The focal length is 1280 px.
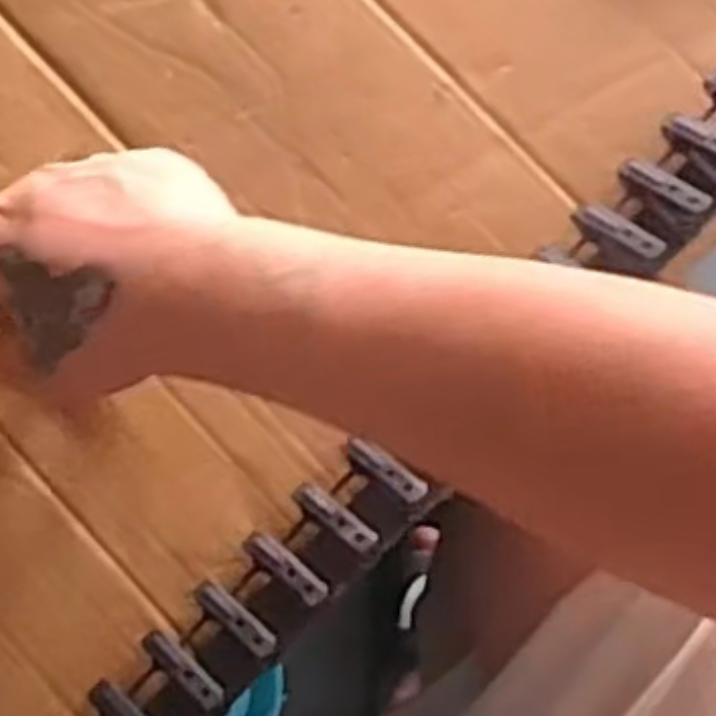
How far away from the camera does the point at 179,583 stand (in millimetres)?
508

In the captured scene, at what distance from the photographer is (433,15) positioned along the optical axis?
22.64 inches

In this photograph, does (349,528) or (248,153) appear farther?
(248,153)

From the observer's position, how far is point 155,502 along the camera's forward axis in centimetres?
51.6

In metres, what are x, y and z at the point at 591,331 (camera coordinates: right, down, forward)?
(0.063, -0.007, 0.351)

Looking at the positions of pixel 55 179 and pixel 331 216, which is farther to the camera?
pixel 331 216

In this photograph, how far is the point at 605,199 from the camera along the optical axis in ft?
1.809

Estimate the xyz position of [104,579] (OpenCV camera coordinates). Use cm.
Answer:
(-10.1, 8.8, 50.4)

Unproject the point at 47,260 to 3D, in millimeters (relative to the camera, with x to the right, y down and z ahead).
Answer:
(-102, -32, 418)

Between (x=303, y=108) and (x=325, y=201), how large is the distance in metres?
0.044

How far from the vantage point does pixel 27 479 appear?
51.3 cm

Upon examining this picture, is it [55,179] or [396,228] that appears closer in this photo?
[55,179]

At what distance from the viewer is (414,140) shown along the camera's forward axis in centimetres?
55.8

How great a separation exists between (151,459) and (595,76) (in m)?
0.256

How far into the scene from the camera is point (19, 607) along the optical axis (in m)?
0.497

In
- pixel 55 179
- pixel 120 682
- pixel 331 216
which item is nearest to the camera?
pixel 55 179

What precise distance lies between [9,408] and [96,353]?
0.387 feet

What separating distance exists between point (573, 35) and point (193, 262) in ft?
0.853

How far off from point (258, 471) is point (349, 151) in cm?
14.4

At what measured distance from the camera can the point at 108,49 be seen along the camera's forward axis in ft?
1.844

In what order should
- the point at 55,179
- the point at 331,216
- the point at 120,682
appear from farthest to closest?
the point at 331,216 → the point at 120,682 → the point at 55,179

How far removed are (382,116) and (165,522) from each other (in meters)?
0.197

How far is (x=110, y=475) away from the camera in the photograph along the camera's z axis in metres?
0.519
